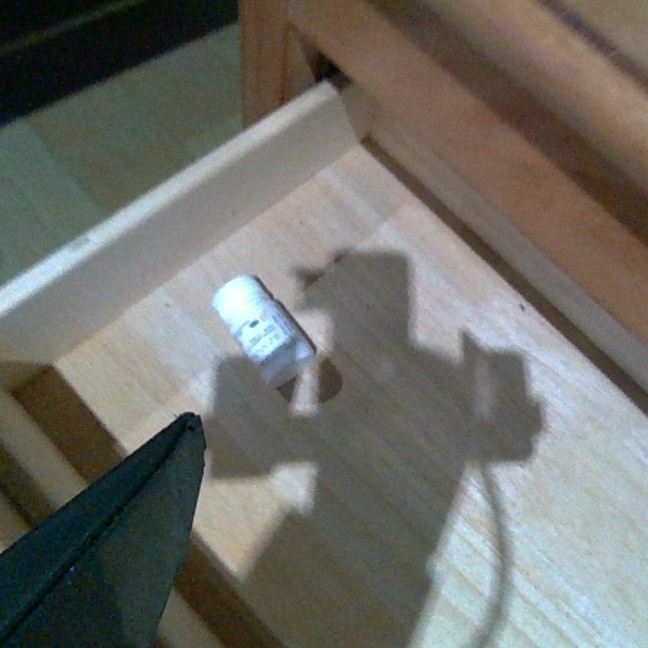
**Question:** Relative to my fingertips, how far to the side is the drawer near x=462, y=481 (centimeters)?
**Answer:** 2.9 cm right, more or less.

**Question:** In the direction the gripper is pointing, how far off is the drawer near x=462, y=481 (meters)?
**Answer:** About 0.134 m along the axis.

